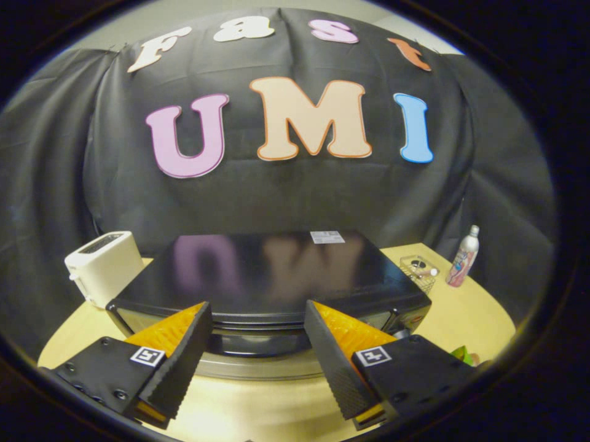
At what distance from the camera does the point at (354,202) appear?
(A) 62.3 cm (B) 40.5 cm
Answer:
A
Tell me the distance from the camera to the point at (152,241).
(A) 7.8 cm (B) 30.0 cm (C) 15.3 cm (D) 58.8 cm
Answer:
D
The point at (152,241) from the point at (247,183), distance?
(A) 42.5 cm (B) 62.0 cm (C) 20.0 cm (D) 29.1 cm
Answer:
A
